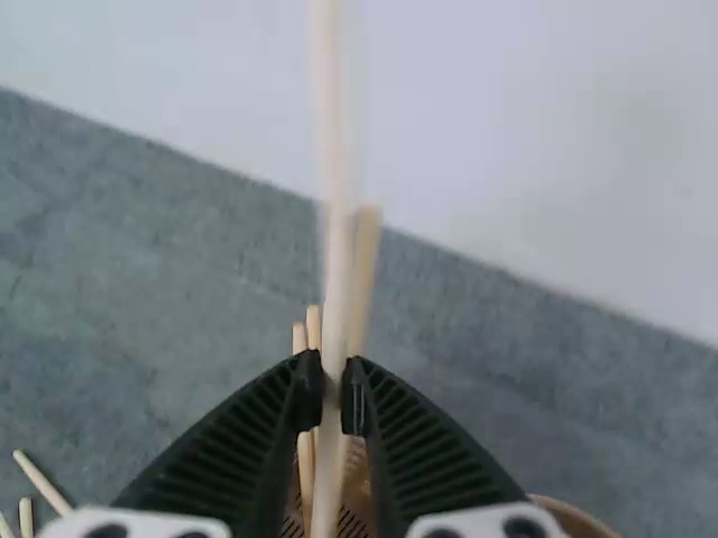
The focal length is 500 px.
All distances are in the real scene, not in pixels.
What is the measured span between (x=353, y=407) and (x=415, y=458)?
0.028 metres

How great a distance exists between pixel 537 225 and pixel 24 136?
43.5 cm

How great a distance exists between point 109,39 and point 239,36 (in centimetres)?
11.8

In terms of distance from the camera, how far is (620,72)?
0.925 feet

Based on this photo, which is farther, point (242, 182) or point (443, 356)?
point (242, 182)

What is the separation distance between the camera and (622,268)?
393mm

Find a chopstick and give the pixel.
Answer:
(328, 135)

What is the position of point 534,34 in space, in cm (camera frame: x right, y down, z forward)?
(9.1, -13.1, 28.2)

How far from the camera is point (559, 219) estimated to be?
1.234 ft

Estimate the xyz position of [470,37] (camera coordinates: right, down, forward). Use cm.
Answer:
(5.8, -13.5, 29.5)

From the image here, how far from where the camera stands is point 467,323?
396mm

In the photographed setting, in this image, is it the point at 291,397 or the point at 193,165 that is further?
the point at 193,165

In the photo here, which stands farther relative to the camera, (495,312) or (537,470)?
(495,312)

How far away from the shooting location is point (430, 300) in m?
0.403

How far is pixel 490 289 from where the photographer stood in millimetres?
418

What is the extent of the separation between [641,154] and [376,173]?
0.185m

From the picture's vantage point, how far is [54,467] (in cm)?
29.8

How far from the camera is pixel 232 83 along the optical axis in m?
0.380
